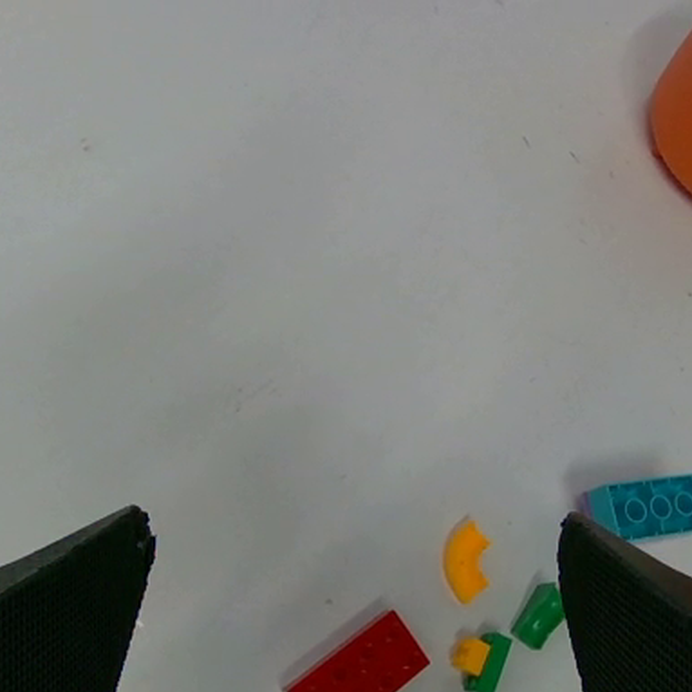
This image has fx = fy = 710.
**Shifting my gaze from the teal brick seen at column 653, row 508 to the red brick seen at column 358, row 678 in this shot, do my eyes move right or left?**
left

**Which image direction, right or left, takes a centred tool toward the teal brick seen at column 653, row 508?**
right

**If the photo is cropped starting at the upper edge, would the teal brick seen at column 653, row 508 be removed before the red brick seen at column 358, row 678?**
yes

